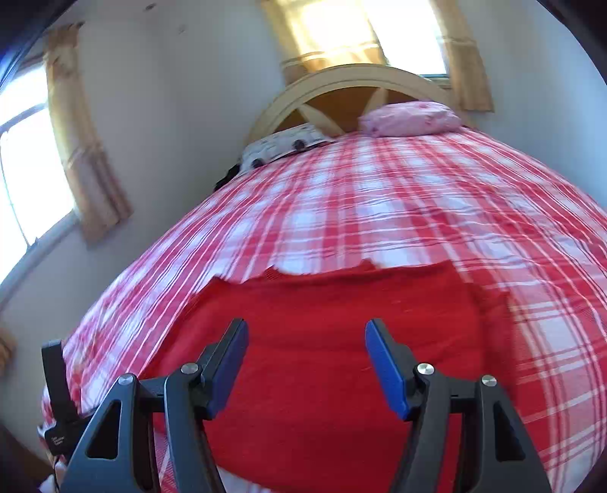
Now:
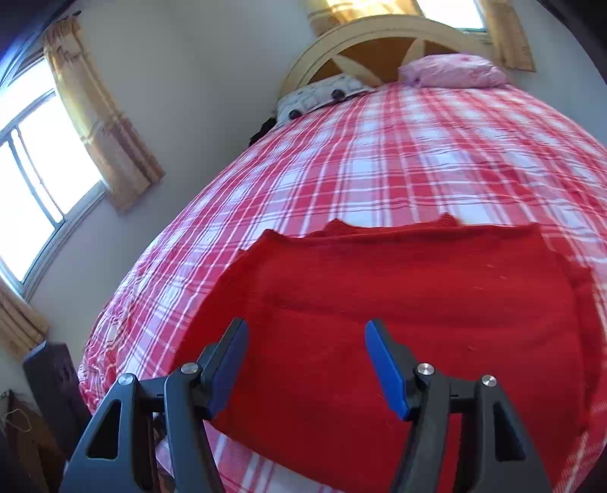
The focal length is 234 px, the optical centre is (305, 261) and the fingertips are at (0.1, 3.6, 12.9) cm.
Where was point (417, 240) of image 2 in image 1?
[338, 283]
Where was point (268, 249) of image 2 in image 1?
[214, 291]
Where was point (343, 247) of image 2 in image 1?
[274, 291]
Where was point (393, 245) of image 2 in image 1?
[317, 288]
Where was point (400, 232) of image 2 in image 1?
[322, 277]
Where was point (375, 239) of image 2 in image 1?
[301, 283]
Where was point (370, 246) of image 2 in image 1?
[297, 289]
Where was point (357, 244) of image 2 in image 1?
[287, 287]
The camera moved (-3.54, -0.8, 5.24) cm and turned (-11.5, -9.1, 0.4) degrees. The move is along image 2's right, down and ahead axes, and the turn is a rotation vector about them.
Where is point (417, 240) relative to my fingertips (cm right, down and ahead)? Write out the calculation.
Same point in image 1: (338, 283)
Lens distortion: too large to triangulate
Depth ≈ 22.2 cm
Right of the camera ≈ 11.6 cm
Down from the camera ≈ -2.2 cm
Offset = (right, down, depth) - fingertips = (11.6, -2.2, 22.2) - (0.1, 3.6, 12.9) = (11.5, -5.8, 9.3) cm
Between the fingers? no
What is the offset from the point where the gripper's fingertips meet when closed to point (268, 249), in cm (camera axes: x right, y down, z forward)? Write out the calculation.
Same point in image 1: (214, 291)
Lens distortion: too large to triangulate
Depth ≈ 30.9 cm
Right of the camera = (x - centre x) · depth / focal length = (268 - 305) · 30.9 / 234 = -4.9 cm
Down from the camera = (y - centre y) · depth / focal length = (249 - 261) · 30.9 / 234 = -1.6 cm
Offset = (right, down, depth) - fingertips = (-4.9, -1.6, 30.9) - (0.1, 3.6, 12.9) = (-5.0, -5.2, 18.0) cm
Between the fingers? no
